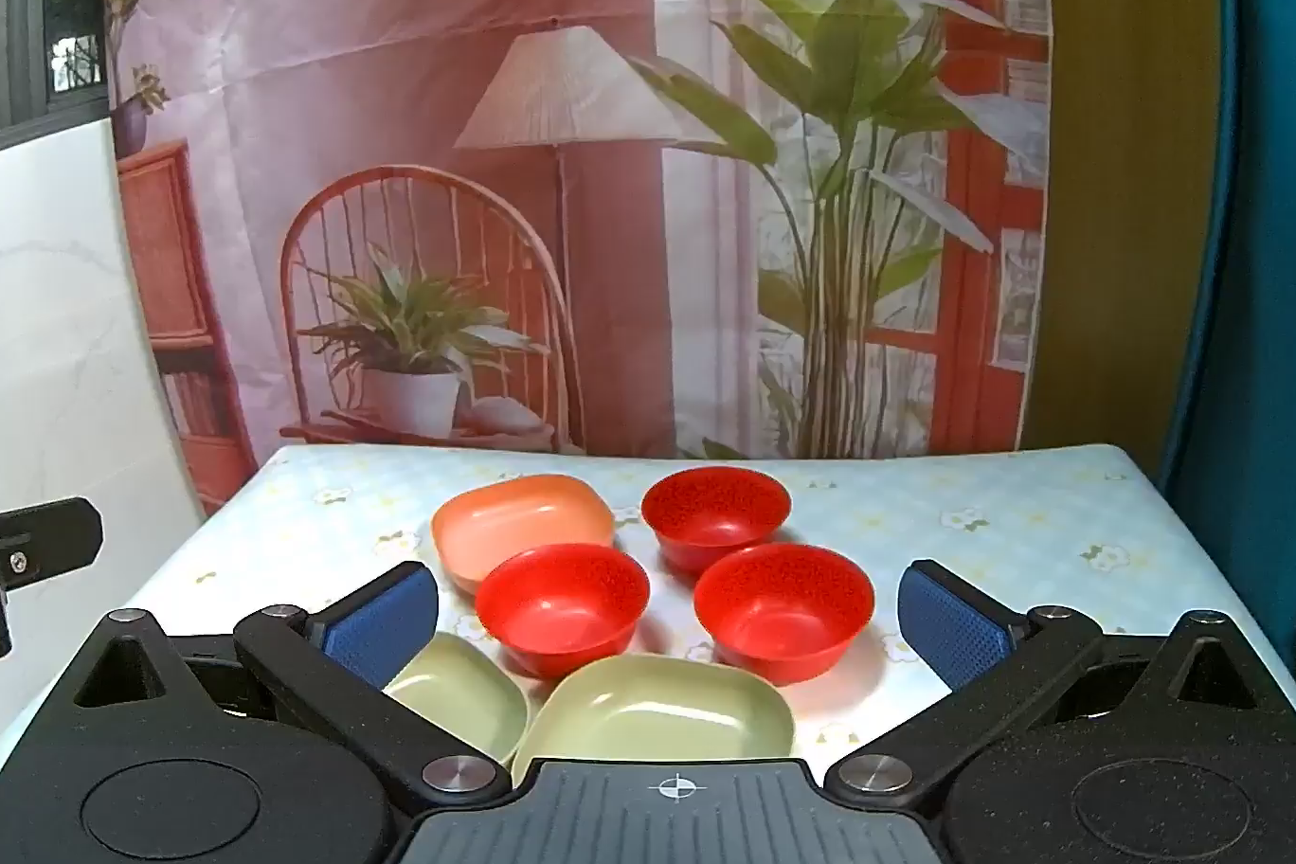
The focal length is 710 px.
How much jaw opening does the large red bowl at pixel (783, 607) require (centimeters)? Answer in JSON.
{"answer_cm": 11.0}
The orange plate at pixel (483, 526) and the pale green plate at pixel (636, 706): which one is nearer to the camera? Answer in JSON.
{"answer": "pale green plate"}
